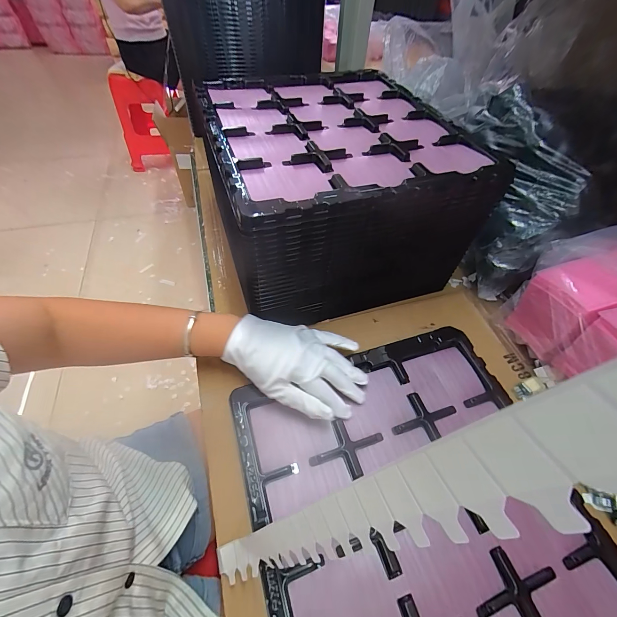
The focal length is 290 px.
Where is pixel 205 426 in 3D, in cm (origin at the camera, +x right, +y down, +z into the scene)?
(-12.1, 13.9, 34.8)

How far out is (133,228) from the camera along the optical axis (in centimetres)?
158.5

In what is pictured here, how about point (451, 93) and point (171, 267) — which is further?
point (171, 267)

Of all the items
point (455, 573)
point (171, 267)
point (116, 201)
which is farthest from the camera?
point (116, 201)

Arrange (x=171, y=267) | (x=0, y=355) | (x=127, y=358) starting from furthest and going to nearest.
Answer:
(x=171, y=267) > (x=127, y=358) > (x=0, y=355)

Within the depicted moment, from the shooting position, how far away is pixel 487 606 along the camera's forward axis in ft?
0.883

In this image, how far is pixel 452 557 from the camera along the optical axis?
0.288 m

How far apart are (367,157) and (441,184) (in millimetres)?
98

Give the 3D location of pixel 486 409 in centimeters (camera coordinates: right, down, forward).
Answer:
(22.4, 12.7, 37.2)

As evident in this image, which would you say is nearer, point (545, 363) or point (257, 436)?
point (257, 436)

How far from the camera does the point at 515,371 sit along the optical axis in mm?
410

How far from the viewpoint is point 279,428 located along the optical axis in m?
0.350

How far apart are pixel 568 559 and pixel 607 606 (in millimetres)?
38

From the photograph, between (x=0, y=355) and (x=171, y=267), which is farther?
(x=171, y=267)

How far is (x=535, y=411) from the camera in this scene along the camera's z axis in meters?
0.069

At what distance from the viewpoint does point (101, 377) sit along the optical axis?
1115mm

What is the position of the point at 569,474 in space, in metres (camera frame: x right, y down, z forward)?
(0.060, 0.038, 0.068)

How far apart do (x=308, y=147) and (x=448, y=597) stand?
0.495 meters

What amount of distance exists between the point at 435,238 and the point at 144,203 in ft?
5.941

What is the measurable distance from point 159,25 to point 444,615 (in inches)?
82.61

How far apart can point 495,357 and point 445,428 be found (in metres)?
0.133

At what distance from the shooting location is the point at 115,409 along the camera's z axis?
1.078m

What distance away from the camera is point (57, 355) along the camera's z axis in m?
0.338
